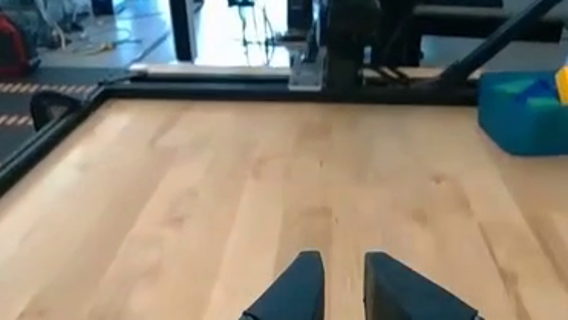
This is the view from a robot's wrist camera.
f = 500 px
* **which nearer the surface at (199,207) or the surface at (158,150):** The surface at (199,207).
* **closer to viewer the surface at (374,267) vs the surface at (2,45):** The surface at (374,267).
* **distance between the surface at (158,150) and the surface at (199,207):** 13.9 centimeters.
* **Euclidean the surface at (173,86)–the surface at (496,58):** 58.1 centimeters.
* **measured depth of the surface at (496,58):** 91.0 centimeters.
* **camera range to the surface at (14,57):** 335.5 centimeters.
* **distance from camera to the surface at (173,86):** 73.9 centimeters.
